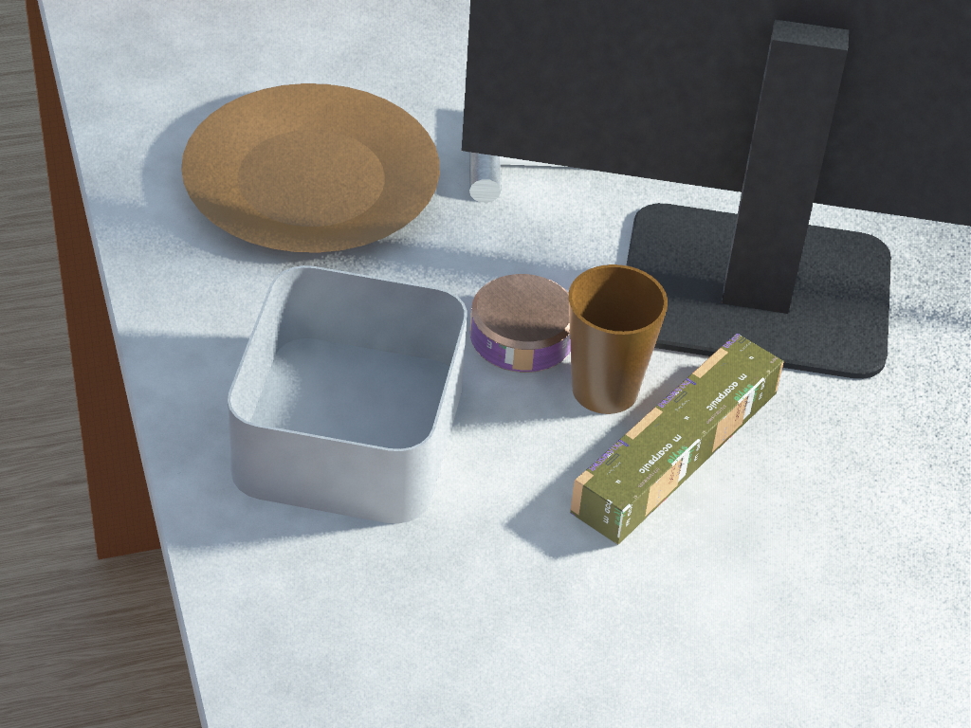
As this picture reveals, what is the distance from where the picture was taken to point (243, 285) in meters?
1.699

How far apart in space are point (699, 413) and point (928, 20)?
336 mm

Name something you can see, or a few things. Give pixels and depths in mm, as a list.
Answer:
- bin (347,390): 1621 mm
- cup (609,354): 1562 mm

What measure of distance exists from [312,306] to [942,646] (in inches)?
21.49

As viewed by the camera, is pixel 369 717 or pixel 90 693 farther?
pixel 90 693

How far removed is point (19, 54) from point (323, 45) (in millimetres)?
1554

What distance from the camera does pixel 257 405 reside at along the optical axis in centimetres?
160.4

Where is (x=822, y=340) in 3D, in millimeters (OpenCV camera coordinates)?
(273, -19, 1677)

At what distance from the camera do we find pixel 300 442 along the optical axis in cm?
148.7

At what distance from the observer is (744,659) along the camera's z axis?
57.71 inches

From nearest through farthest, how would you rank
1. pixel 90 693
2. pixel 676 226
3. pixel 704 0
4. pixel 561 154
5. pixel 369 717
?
1. pixel 369 717
2. pixel 704 0
3. pixel 561 154
4. pixel 676 226
5. pixel 90 693

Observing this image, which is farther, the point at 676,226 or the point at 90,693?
the point at 90,693

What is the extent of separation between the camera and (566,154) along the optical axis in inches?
64.91

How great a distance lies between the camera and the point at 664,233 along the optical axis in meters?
1.756

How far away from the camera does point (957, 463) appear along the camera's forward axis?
1.607 metres

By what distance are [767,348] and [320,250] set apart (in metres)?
0.374

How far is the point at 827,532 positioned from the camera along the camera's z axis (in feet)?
5.089

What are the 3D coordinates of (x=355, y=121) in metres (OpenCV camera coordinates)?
(-0.116, -0.215, 1.837)
